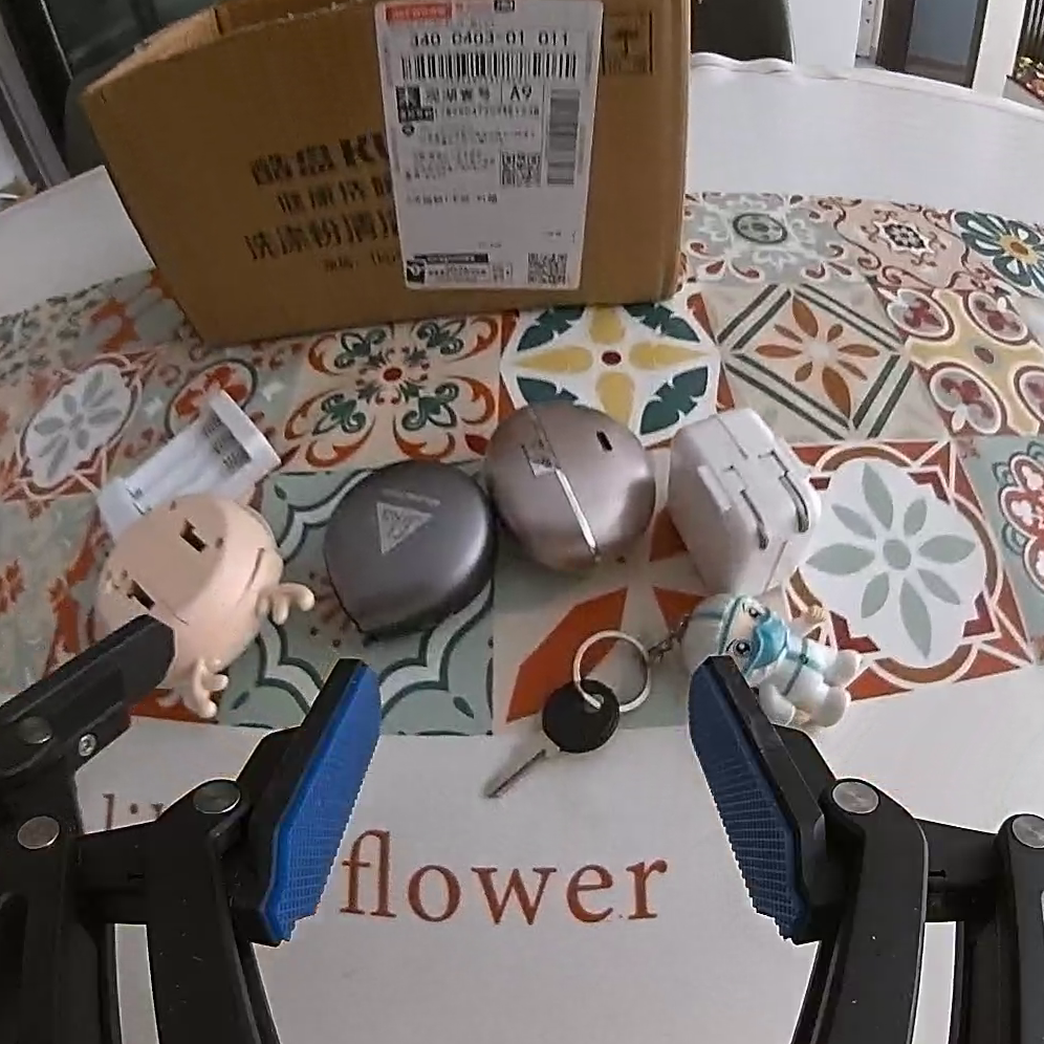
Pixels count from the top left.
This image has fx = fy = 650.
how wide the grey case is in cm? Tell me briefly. I'd say 5.2 centimetres.
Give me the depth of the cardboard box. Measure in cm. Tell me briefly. The depth is 19.3 centimetres.
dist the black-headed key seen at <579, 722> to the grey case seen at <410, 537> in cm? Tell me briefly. Roughly 7.2 centimetres.
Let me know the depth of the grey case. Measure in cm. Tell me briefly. 18.8 centimetres or so.
